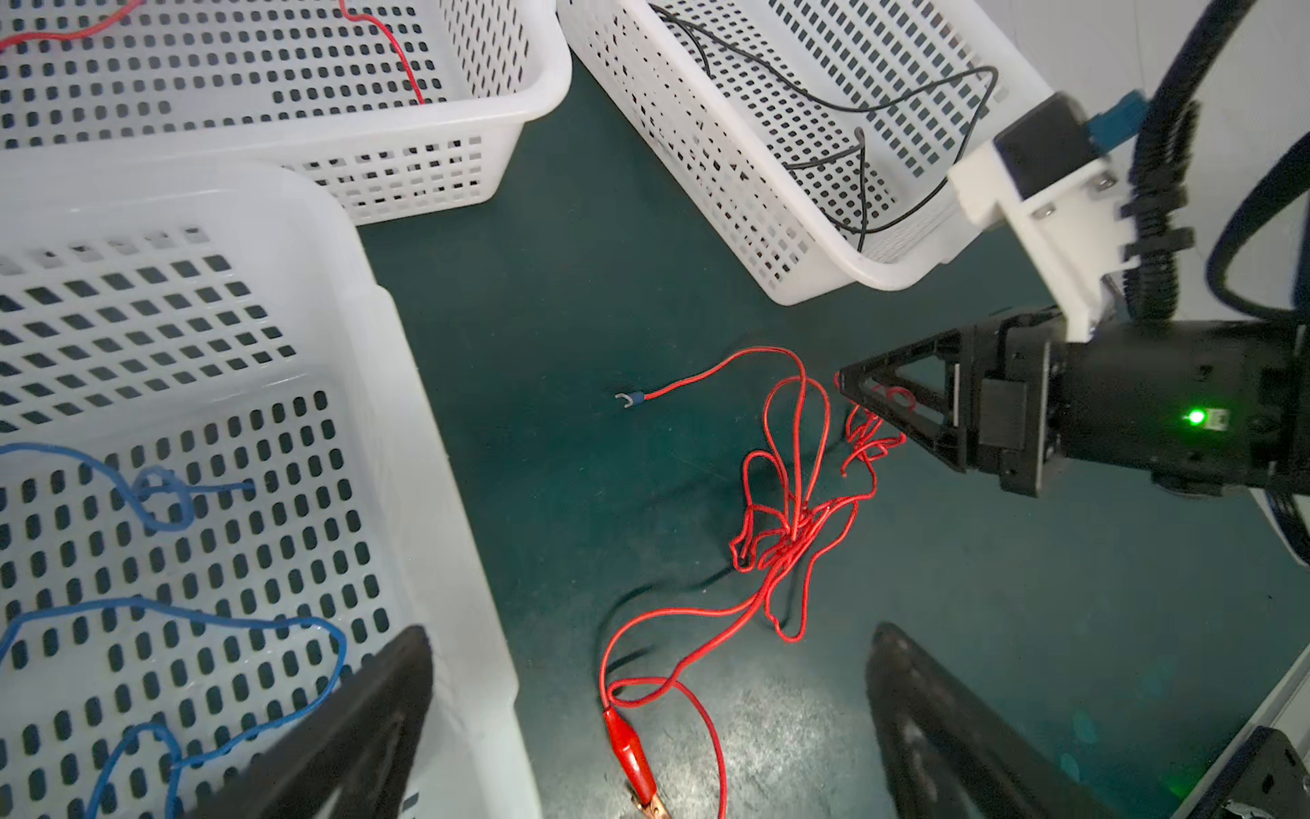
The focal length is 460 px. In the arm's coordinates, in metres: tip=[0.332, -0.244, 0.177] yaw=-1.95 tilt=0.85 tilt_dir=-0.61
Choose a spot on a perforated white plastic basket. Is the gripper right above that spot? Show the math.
Perforated white plastic basket: at (202, 336)
Going straight down, the gripper lands at: (563, 607)
Offset right in the picture ≈ -0.169 m
Offset up in the picture ≈ 0.109 m
Picture right, in the arm's axes = (cos(yaw), sin(yaw)) = (cos(-1.95), sin(-1.95)) = (-0.370, -0.929)
Picture up, in the arm's axes = (-sin(yaw), cos(yaw)) = (0.929, -0.370)
Move = offset right * picture right + offset up * picture up = -0.169 * (-0.370, -0.929) + 0.109 * (0.929, -0.370) = (0.164, 0.117) m
Goal = tip + move = (0.332, -0.244) + (0.164, 0.117) = (0.496, -0.127) m
Length of the move = sqrt(0.164^2 + 0.117^2) = 0.201 m
Lined up (within 0.02 m)? 0.201 >= 0.02, so no
